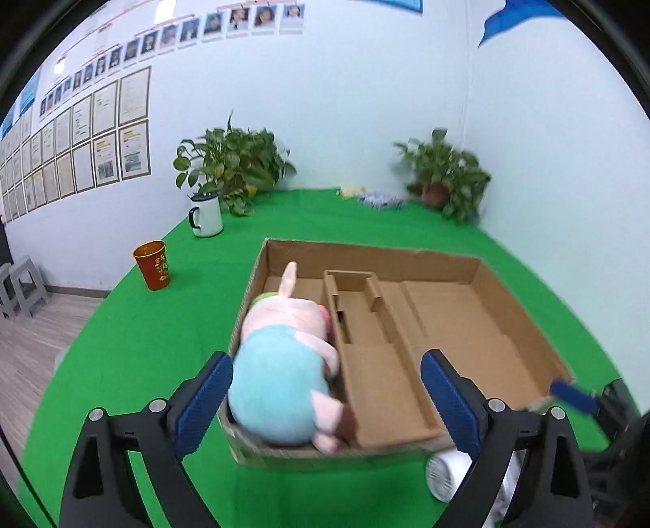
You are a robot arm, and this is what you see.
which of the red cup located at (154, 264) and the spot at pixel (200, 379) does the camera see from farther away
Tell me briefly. Farther: the red cup located at (154, 264)
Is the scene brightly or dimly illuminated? The scene is brightly illuminated.
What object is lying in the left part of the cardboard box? A plush pig
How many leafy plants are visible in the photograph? There are two leafy plants visible.
